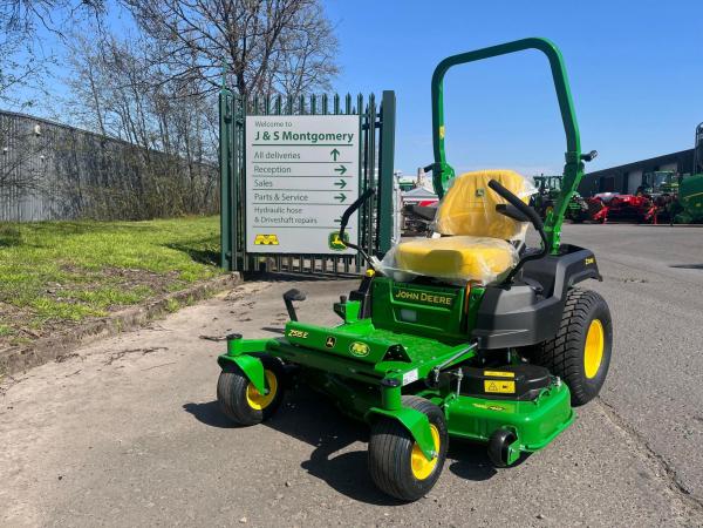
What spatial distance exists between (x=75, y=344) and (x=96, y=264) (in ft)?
9.69

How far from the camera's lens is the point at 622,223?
28953mm

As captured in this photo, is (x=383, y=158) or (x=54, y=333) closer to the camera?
(x=54, y=333)

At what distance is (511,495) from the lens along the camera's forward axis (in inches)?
115

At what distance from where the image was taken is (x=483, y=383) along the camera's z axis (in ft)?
10.8

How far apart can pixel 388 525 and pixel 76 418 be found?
2284 millimetres

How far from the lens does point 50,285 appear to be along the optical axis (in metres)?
6.54

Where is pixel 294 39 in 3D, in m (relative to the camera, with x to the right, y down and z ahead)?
(-1.77, -7.00, 18.48)

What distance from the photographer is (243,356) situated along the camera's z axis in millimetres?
3670

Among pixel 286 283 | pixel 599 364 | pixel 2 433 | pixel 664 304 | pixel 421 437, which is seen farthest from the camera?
pixel 286 283

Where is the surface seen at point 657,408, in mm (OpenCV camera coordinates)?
(2062, 974, 3986)

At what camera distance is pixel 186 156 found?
870 inches

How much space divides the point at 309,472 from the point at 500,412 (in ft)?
3.46

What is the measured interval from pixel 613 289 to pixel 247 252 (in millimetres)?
5579

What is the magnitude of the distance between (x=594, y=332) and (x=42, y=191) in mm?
14658

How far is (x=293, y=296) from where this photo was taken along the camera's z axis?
4328 mm

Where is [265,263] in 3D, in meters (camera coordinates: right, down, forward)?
(-1.41, -0.01, 9.68)

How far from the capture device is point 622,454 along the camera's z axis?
10.9 feet

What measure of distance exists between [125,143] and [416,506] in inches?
735

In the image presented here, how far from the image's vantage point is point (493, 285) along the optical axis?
11.9 feet

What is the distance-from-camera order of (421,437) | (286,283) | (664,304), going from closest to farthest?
(421,437) < (664,304) < (286,283)

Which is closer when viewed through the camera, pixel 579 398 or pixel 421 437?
pixel 421 437
